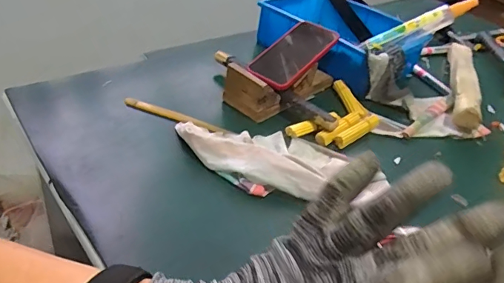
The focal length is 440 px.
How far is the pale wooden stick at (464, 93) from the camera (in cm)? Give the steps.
Opposite edges: (461, 44), (468, 132)
Real size ~ 16.3 cm
Size in the image = sqrt((468 - 461)**2 + (132 - 44)**2) = 88 px
Distance = focal length * real size / size in the image = 440 * 16.3 / 88 = 81.5 cm
